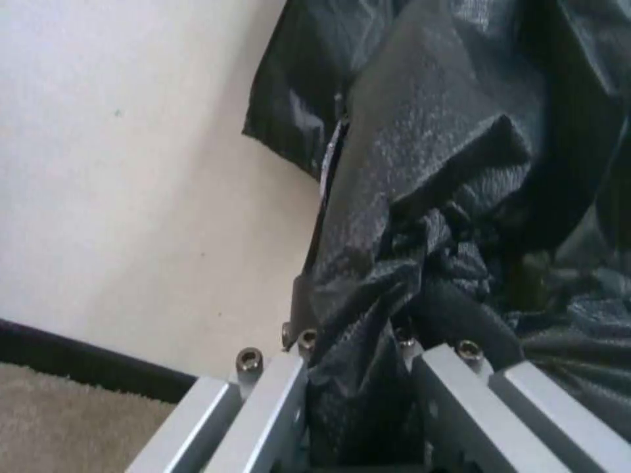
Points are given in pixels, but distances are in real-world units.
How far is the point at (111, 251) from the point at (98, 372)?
Estimated: 0.171 m.
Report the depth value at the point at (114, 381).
I'd estimate 0.500 m.
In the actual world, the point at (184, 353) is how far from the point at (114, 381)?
0.106 m or so.
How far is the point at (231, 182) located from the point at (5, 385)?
The distance is about 0.367 m.
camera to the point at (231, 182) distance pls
The camera is 0.405 m from the point at (231, 182).
